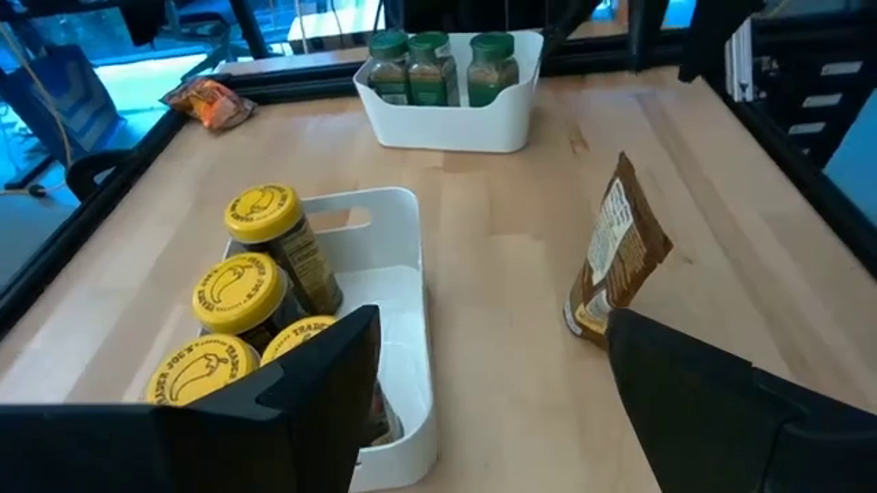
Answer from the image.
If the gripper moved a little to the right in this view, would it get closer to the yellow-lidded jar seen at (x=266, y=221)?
no
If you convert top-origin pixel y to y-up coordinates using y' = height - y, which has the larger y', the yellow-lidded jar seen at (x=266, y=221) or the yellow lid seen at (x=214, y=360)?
the yellow-lidded jar
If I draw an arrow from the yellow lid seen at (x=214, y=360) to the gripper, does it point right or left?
right
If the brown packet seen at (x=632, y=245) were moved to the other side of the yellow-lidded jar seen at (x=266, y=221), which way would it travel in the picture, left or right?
left
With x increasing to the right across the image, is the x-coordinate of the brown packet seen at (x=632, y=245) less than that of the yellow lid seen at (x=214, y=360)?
no
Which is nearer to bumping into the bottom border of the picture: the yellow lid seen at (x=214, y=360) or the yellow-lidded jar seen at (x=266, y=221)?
the yellow lid
